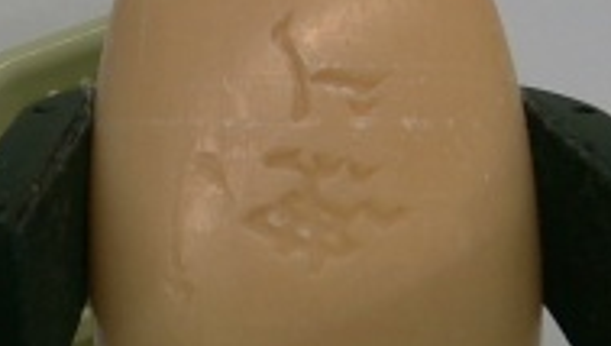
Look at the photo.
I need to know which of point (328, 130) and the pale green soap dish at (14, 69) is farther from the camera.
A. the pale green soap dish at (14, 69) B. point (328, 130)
A.
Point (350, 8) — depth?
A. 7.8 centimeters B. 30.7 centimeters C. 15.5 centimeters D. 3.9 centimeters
A.
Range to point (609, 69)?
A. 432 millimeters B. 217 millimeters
B.
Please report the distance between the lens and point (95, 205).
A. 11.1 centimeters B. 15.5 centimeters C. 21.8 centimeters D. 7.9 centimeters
D.
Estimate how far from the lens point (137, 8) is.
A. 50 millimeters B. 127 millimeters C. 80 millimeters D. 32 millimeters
C.
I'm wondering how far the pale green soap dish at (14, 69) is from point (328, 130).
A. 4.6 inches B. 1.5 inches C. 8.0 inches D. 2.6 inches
A.
